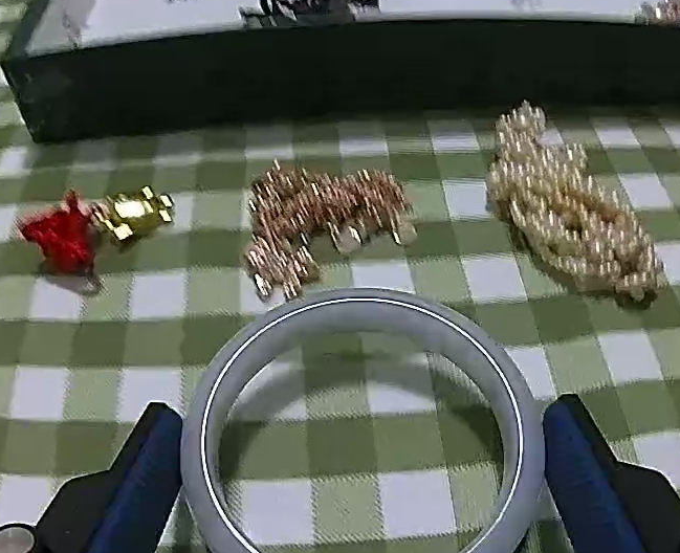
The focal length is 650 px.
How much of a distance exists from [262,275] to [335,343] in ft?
0.088

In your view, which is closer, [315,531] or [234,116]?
[315,531]

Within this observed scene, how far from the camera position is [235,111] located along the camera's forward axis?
0.200 m

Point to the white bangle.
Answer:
[363,440]

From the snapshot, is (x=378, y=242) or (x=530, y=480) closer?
(x=530, y=480)

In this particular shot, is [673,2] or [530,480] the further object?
[673,2]

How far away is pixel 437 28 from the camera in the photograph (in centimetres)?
18.0

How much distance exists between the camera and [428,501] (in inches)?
5.03

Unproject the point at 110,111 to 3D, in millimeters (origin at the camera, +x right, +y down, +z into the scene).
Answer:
(-74, -52, 193)

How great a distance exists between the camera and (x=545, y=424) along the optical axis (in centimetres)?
11.6

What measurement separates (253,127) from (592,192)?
10.7cm

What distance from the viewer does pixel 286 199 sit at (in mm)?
177

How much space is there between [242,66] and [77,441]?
117 mm

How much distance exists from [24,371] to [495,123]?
16.1cm

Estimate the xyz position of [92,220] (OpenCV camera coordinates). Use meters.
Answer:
(-0.070, -0.015, 0.171)

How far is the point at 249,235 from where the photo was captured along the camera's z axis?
174mm

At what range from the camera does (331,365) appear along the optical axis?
149 millimetres

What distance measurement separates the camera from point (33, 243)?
0.569 ft

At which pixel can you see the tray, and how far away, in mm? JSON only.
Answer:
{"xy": [431, 73], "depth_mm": 195}
